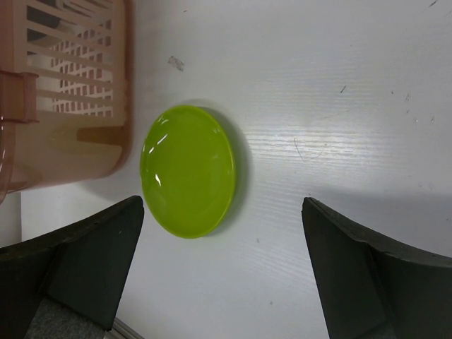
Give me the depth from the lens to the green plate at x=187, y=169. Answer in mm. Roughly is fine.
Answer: 321
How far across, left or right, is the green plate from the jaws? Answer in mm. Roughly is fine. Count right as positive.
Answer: -47
